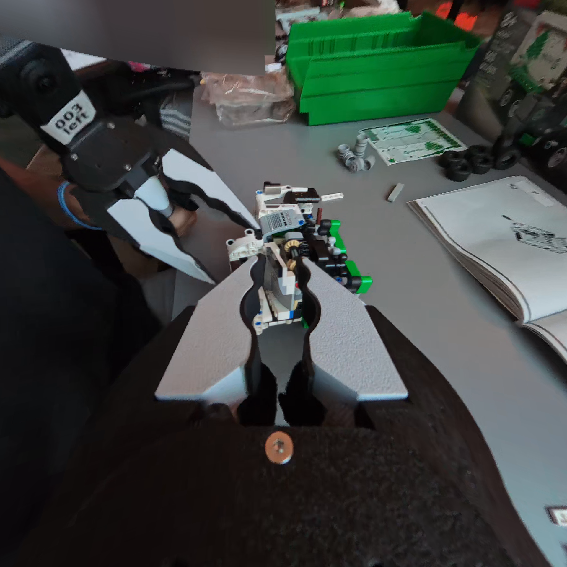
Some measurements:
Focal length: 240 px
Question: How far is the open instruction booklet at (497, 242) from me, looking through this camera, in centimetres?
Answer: approximately 27.6 centimetres

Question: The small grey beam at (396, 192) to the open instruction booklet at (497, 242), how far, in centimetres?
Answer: approximately 13.4 centimetres

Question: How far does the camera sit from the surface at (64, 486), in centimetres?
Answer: approximately 4.7 centimetres

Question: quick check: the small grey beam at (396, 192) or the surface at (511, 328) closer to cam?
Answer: the surface at (511, 328)

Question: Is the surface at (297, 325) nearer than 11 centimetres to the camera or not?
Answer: no

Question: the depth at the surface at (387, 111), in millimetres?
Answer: approximately 451 millimetres

